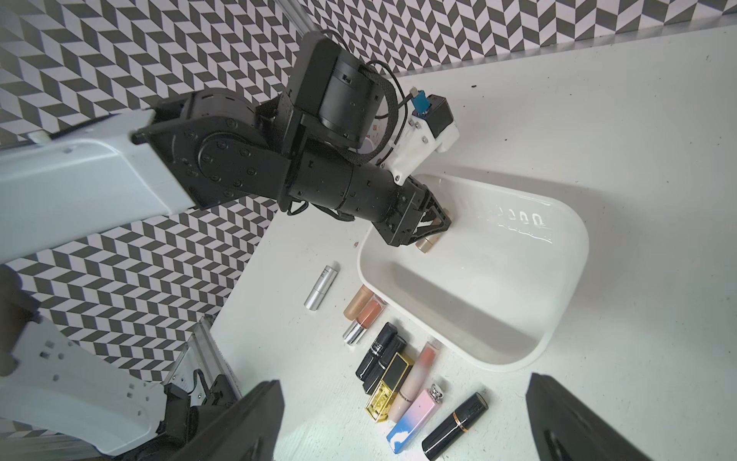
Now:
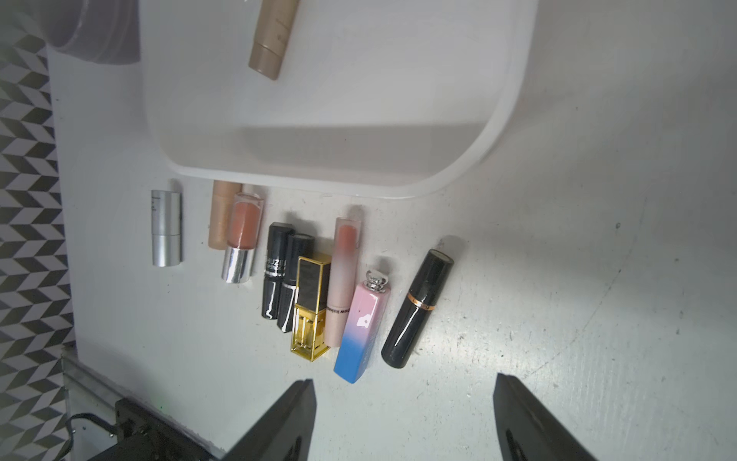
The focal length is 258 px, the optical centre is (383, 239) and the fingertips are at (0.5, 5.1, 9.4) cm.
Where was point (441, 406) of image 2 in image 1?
out of view
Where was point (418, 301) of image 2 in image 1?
[459, 421]
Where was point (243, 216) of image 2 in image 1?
[372, 309]
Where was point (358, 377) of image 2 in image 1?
[400, 451]
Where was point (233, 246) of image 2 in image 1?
[358, 322]
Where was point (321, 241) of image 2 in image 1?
[410, 348]
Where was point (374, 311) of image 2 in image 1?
[428, 412]
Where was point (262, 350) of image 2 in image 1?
[338, 395]
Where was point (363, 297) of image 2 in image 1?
[425, 398]
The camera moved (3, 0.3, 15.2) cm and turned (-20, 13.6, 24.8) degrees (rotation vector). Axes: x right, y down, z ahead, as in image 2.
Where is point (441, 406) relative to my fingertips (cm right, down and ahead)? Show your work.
In image 1: out of view, so can't triangulate
Depth ≈ 18.3 cm
Right of the camera ≈ 4.0 cm
Down from the camera ≈ 11.1 cm
From the fingertips = (right, down, depth) − fingertips = (4.0, 11.1, 18.3) − (0.5, 5.1, 9.4) = (3.5, 6.0, 8.9) cm
Between the fingers? no
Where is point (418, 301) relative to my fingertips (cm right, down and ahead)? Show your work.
In image 1: (459, 421)
Lens distortion: small, but non-square pixels can throw off triangulation
Depth ≈ 16.4 cm
Right of the camera ≈ 2.2 cm
Down from the camera ≈ 3.7 cm
From the fingertips = (right, down, depth) − fingertips = (2.2, 3.7, 16.4) − (0.5, 5.1, 9.4) = (1.7, -1.4, 7.0) cm
Between the fingers? no
